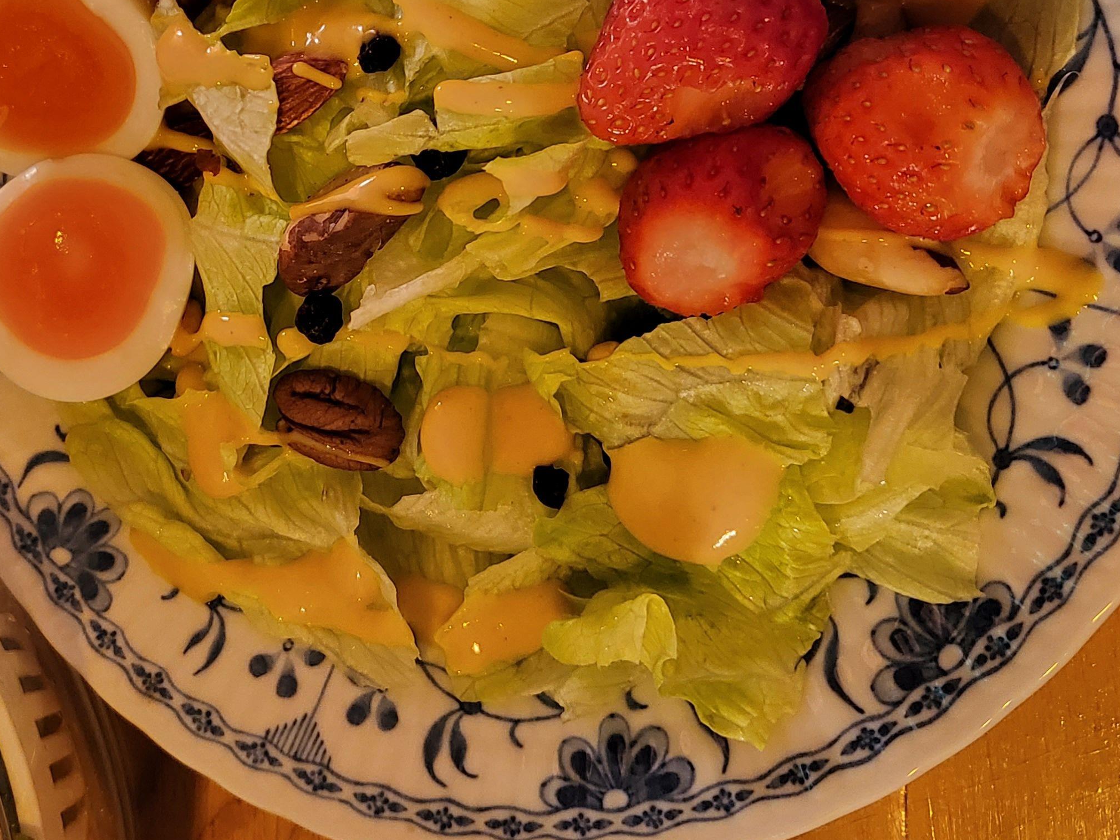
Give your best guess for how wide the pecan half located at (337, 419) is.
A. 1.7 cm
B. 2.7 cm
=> A
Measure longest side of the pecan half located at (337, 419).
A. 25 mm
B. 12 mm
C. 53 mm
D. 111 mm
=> A
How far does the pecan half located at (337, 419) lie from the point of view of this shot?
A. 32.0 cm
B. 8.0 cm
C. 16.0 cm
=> A
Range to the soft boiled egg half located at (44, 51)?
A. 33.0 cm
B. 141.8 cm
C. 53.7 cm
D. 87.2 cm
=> A
